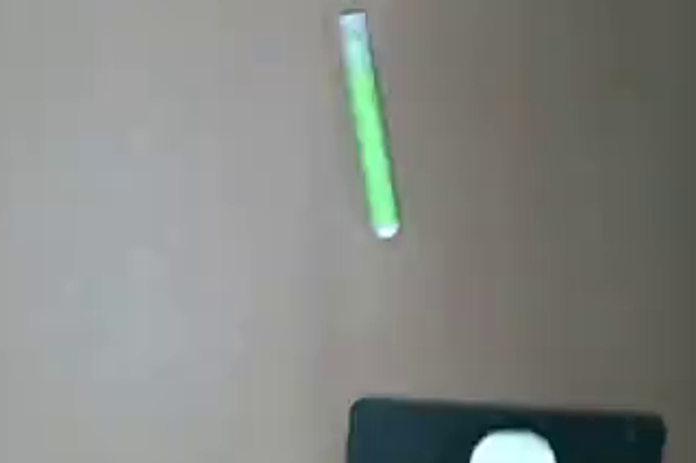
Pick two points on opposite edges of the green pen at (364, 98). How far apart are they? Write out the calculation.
Physical size ≈ 13.6 cm
Edge pixels: (352, 11), (386, 239)
Apparent size = √((386 - 352)² + (239 - 11)²) = 231 px
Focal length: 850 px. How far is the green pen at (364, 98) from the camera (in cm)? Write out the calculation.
Depth = focal length · physical size / apparent size = 850 · 13.6 / 231 = 50.0 cm
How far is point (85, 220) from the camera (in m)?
0.519
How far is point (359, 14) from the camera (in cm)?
48.8
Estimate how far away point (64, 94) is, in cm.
50.1
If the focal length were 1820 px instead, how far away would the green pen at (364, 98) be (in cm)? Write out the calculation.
Depth = focal length · physical size / apparent size = 1820 · 13.6 / 231 = 107.2 cm
